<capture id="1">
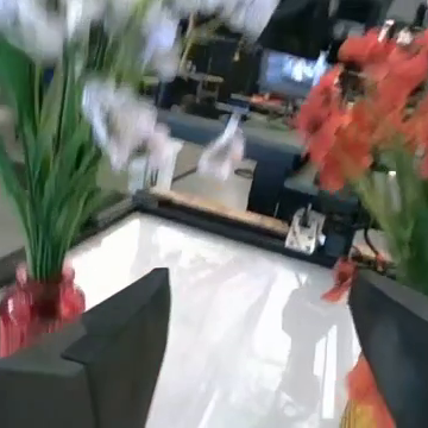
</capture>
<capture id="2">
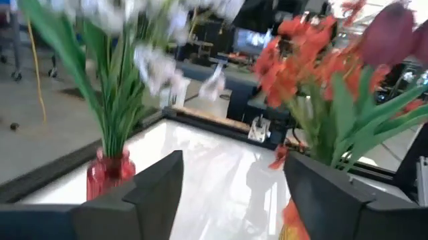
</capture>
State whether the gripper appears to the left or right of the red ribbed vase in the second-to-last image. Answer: right
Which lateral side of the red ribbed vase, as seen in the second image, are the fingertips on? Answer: right
